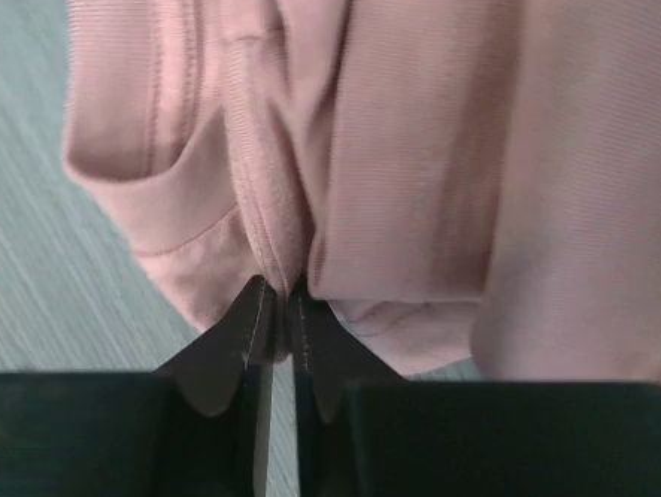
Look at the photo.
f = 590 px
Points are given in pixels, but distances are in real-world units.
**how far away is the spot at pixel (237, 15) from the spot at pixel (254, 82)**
0.5 inches

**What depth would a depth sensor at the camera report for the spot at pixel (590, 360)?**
4.8 inches

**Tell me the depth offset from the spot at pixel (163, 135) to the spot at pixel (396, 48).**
-1.0 inches

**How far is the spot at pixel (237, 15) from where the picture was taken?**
4.3 inches

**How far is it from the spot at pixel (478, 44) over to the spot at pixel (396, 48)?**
0.6 inches

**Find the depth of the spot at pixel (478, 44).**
4.1 inches

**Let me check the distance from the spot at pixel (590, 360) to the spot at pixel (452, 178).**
1.8 inches

